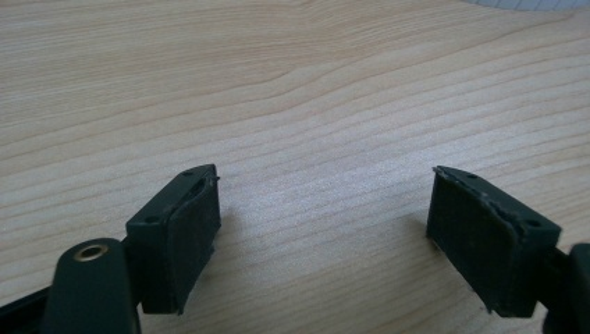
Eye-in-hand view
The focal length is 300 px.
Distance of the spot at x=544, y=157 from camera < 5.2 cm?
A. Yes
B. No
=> B.
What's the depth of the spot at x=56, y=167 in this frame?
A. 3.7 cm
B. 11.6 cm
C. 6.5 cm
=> B.
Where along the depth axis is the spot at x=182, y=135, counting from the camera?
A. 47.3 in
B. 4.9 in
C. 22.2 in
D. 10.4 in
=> B.
